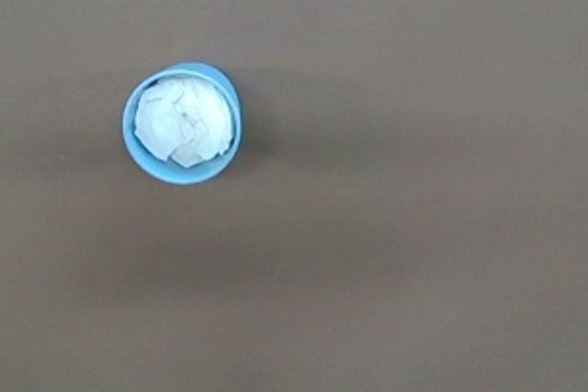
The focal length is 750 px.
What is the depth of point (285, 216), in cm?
62.9
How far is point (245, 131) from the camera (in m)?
0.607
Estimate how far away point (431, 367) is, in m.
0.673
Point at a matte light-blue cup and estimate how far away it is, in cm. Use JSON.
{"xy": [170, 171], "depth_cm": 52.1}
